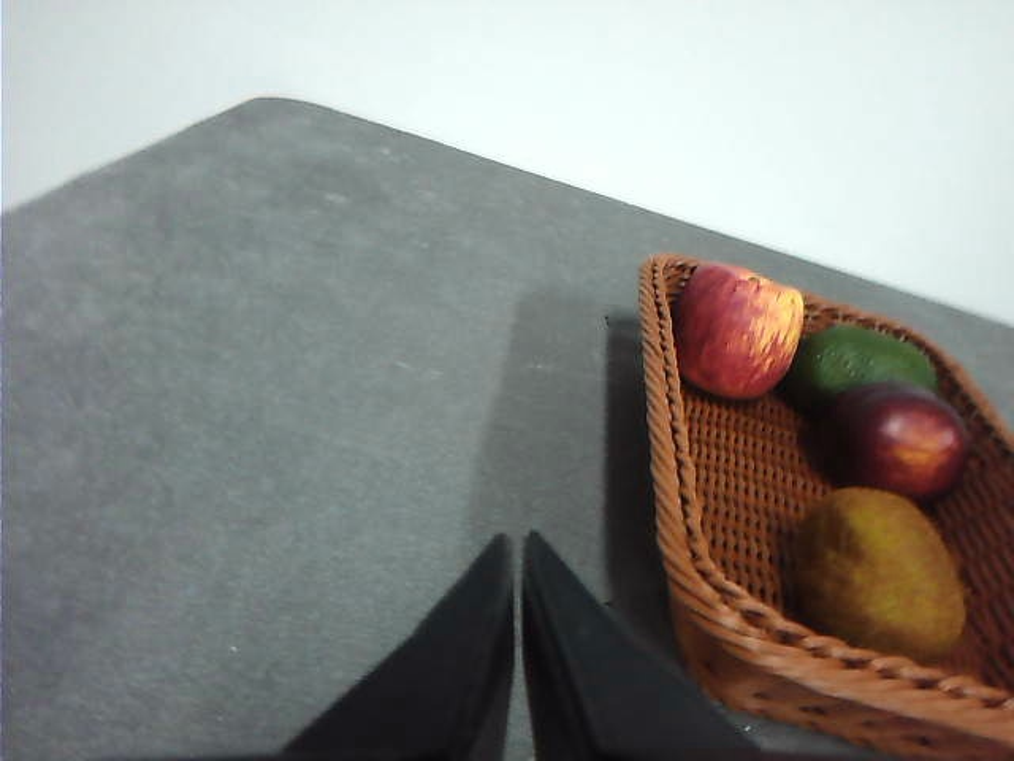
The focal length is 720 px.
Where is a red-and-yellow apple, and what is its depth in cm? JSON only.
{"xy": [737, 321], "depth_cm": 37.8}
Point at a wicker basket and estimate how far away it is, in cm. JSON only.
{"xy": [737, 482], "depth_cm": 35.3}
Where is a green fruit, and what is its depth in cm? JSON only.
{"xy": [875, 571], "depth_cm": 26.0}
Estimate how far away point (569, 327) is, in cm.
46.2
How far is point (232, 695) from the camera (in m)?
0.21
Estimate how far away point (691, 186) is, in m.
0.71
